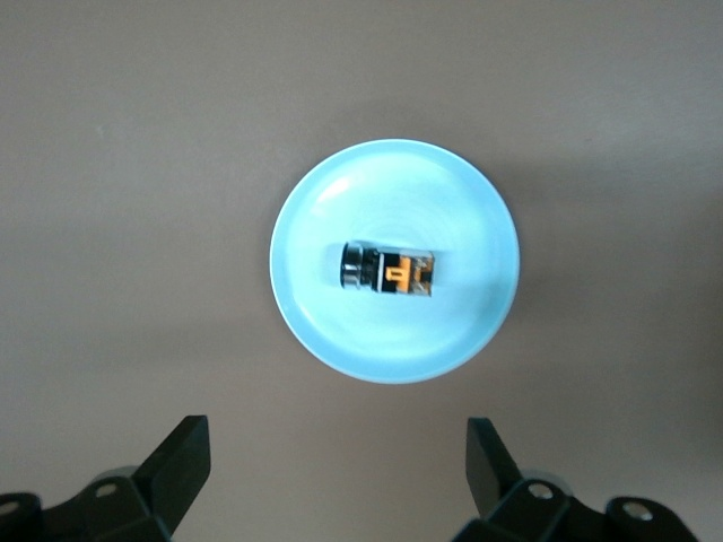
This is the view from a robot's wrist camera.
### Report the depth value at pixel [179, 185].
roughly 34.0 cm

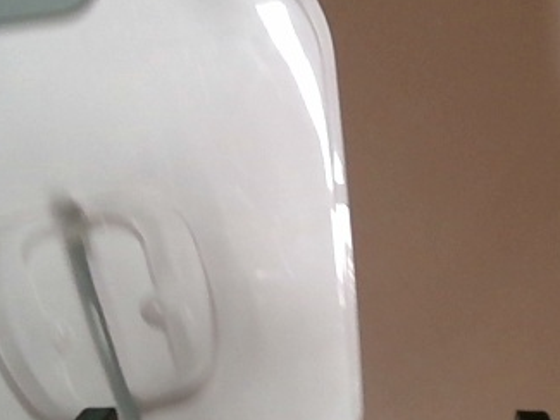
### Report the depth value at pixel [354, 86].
roughly 45.5 cm

